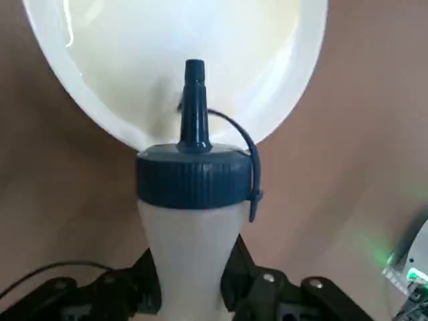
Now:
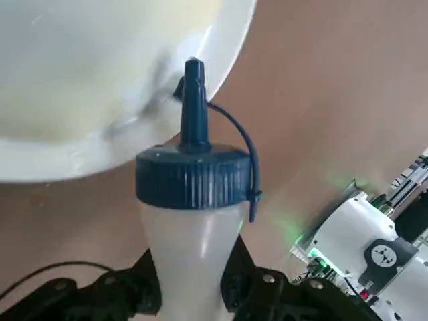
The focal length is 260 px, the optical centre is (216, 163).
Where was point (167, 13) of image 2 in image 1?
[264, 38]
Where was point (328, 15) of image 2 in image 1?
[377, 24]
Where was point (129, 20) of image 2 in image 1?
[241, 46]
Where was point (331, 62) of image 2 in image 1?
[388, 63]
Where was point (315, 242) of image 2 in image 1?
[411, 261]
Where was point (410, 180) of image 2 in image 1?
out of view
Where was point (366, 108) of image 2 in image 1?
out of view
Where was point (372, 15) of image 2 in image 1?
[417, 18]
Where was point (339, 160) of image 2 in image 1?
[416, 162]
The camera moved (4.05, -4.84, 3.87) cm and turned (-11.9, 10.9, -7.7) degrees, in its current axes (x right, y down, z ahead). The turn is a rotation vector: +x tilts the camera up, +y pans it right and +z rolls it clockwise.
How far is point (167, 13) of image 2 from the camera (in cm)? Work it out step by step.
In image 1: (264, 38)
Lens distortion: small
With the camera's turn undone = (264, 38) rotated by (11.9, -10.9, 7.7) degrees = (239, -27)
Shift in x = 239 - 167 = 72 px
Pixels from centre = 239 - 216 = 23 px
Depth = (focal length * move right - pixels from centre * move ahead) / shift = (260 * 4.05 - 23 * 3.87) / 72 = (1053 - 89.01) / 72 = 963.99 / 72 = 13.4 cm
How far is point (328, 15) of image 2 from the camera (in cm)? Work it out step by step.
In image 1: (377, 24)
Lens distortion: small
With the camera's turn undone = (377, 24) rotated by (11.9, -10.9, 7.7) degrees = (351, -13)
Shift in y = -13 - 15 = -28 px
Pixels from centre = -13 - 163 = -176 px
Depth = (focal length * move down - pixels from centre * move ahead) / shift = (260 * (-4.84) - (-176) * 3.87) / (-28) = (-1258.4 - (-681.12)) / (-28) = -577.28 / (-28) = 20.6 cm
